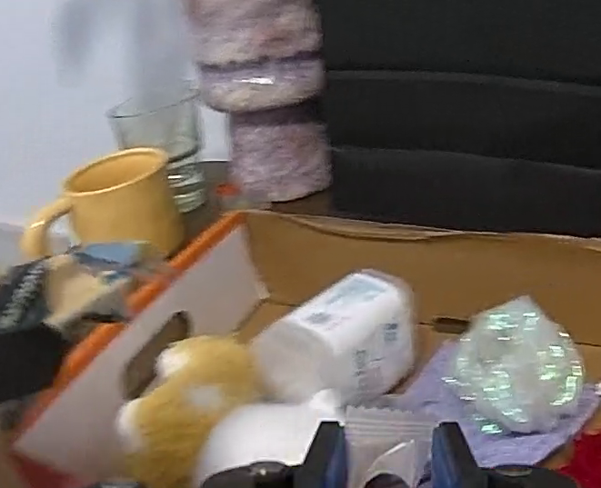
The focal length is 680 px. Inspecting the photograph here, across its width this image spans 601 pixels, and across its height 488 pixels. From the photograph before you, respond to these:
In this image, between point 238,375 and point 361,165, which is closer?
point 238,375

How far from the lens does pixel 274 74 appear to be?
0.561m

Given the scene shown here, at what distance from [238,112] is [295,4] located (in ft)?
0.345

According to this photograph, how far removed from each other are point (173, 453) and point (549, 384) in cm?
17.6

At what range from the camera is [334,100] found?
533 mm

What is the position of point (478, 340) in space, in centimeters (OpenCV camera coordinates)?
(8.6, 4.7, 31.7)

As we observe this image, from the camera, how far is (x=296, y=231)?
0.437 meters

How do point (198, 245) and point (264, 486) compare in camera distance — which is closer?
point (264, 486)

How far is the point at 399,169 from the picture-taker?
529 millimetres

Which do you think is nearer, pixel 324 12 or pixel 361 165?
pixel 324 12

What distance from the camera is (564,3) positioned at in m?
0.408

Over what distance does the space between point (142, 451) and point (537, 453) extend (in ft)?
0.588

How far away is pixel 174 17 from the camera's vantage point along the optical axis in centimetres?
73.6

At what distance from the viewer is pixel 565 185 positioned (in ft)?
1.523

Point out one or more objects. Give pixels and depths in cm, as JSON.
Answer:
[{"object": "iridescent wad", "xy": [515, 365], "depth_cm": 29.8}, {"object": "tan plush toy", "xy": [197, 383], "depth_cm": 31.8}, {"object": "white bottle", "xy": [343, 338], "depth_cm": 32.4}]

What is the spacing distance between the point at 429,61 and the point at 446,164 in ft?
0.264

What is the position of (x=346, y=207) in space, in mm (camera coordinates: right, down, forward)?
(39, -30, 566)

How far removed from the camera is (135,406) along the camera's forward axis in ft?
1.010
